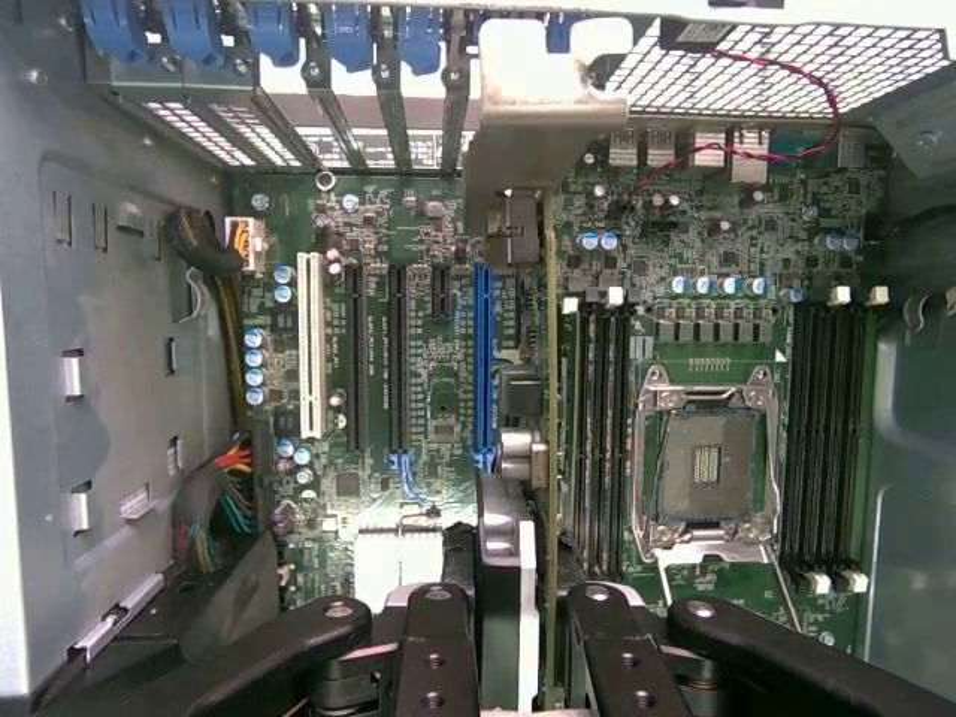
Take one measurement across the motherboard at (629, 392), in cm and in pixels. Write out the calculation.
True size ≈ 31.1 cm
Endpoints: (248, 386), (866, 397)
Size in pixels = √((866 - 248)² + (397 - 386)²) = 618 px
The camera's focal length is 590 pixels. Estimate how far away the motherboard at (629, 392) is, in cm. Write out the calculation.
Depth = focal length · true size / size in pixels = 590 · 31.1 / 618 = 29.7 cm
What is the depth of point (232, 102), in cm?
17.9
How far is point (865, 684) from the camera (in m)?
0.080
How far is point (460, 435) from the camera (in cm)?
29.2
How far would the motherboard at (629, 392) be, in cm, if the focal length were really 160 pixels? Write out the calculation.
Depth = focal length · true size / size in pixels = 160 · 31.1 / 618 = 8.1 cm
